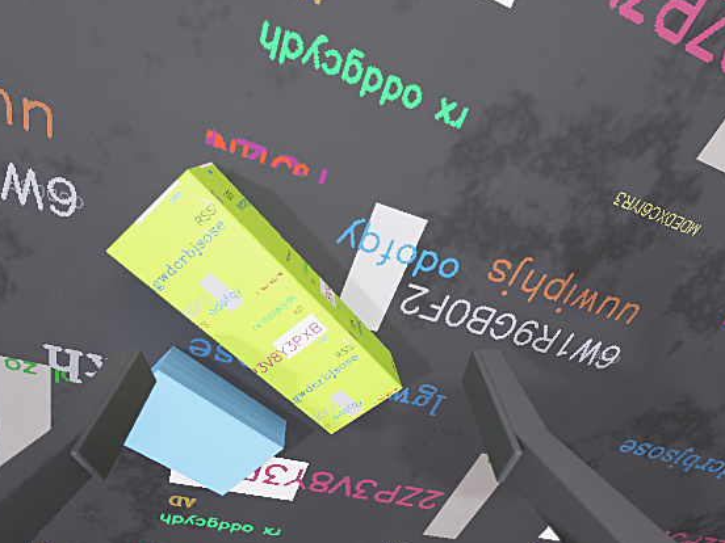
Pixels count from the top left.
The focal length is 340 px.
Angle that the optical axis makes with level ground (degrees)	66
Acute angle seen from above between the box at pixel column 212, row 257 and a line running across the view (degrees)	52
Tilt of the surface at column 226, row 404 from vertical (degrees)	1
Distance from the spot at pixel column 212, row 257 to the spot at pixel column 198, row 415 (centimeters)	8.5
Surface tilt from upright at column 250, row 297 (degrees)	90
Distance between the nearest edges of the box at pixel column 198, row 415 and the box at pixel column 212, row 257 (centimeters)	3.0
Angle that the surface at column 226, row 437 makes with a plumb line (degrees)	90
